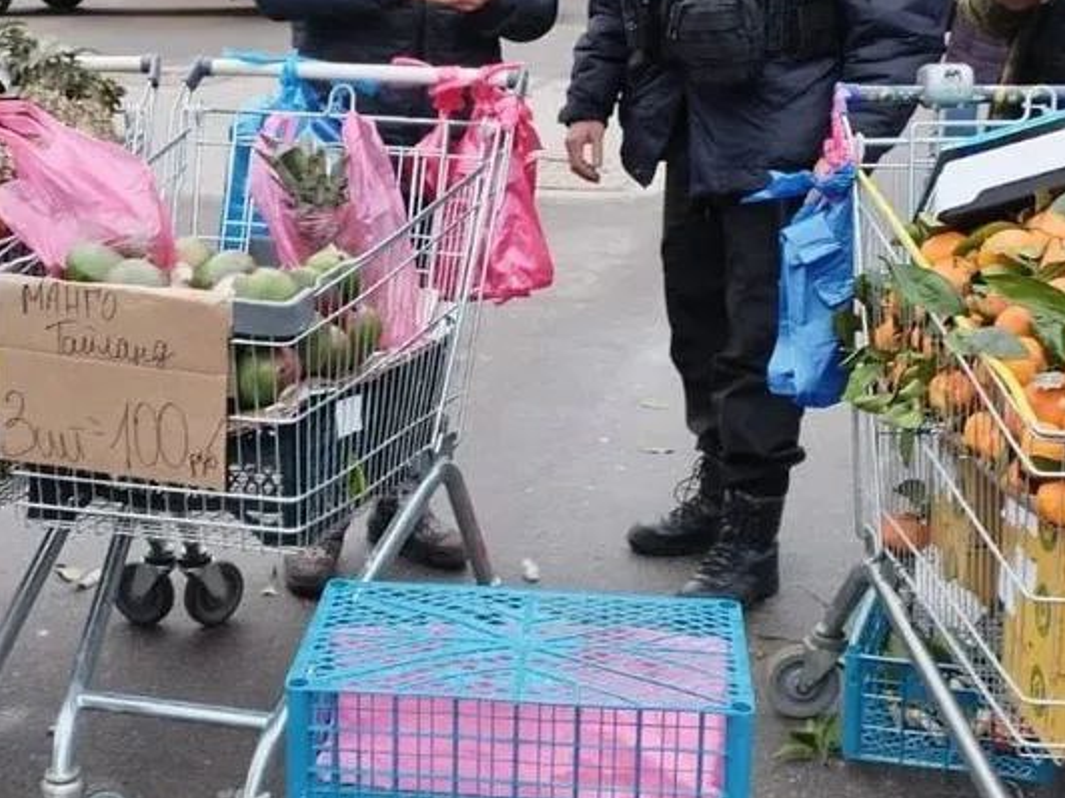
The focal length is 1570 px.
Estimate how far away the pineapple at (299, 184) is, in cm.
280.7
